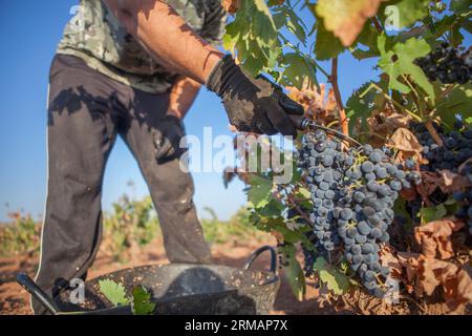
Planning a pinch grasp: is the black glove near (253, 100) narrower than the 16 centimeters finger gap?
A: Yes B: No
A
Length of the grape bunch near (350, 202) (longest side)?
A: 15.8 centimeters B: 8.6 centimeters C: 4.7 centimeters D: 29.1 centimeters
D
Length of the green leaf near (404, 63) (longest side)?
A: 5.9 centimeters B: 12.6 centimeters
B
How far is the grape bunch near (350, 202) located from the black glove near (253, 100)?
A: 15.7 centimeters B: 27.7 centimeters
B
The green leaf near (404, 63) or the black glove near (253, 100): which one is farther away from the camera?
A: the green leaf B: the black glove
B
